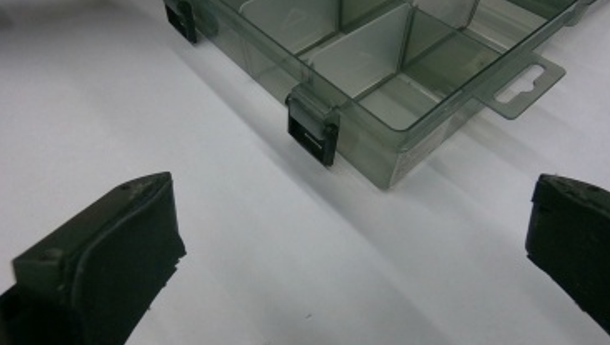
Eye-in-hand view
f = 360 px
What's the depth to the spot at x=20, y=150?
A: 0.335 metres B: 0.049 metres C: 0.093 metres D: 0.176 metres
D: 0.176 metres
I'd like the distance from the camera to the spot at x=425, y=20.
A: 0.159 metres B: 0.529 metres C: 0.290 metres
A: 0.159 metres
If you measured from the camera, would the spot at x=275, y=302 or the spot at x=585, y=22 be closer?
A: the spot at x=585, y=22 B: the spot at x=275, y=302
B: the spot at x=275, y=302
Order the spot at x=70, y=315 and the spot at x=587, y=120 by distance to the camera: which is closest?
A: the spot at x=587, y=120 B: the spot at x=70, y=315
B: the spot at x=70, y=315
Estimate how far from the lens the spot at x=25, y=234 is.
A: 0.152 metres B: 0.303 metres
A: 0.152 metres
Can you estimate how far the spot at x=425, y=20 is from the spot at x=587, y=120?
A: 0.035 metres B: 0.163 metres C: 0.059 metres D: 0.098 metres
D: 0.098 metres
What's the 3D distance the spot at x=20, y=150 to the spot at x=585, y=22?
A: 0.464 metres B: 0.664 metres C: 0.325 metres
C: 0.325 metres
